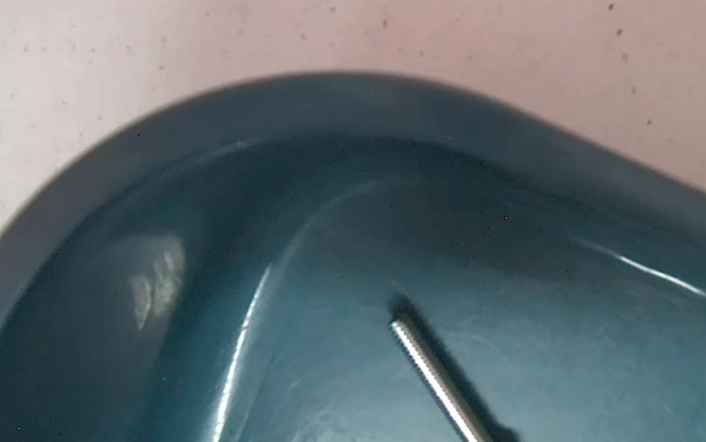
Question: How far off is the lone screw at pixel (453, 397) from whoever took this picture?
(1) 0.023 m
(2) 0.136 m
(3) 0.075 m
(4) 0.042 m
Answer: 2

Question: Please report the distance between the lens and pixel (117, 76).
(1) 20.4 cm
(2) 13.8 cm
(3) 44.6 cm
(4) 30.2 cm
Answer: 2

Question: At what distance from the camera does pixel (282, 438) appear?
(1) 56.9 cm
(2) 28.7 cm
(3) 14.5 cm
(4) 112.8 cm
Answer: 3

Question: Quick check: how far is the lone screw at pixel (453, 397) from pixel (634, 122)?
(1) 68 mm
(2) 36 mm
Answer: 1

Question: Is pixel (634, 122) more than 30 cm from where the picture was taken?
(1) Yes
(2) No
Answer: 2

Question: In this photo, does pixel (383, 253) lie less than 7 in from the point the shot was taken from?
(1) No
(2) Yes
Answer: 2

